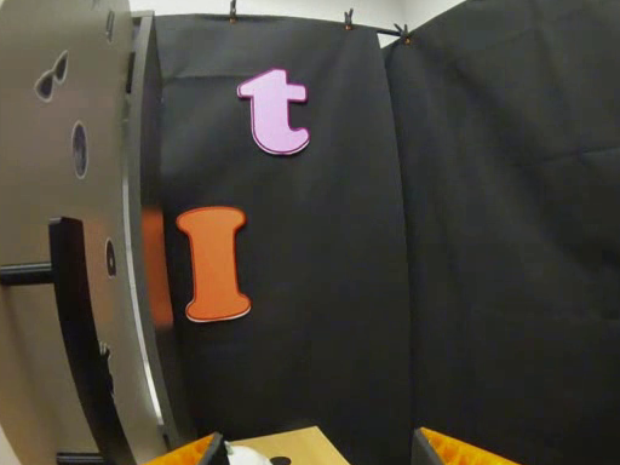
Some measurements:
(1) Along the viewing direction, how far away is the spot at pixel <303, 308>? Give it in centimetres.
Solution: 108.7
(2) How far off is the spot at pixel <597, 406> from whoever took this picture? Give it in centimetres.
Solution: 61.1
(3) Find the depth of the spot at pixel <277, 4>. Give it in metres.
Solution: 1.258
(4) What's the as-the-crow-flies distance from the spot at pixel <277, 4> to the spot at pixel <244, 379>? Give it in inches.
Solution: 59.0
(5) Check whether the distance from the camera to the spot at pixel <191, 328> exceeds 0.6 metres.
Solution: yes
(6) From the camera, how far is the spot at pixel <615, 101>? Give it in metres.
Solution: 0.598
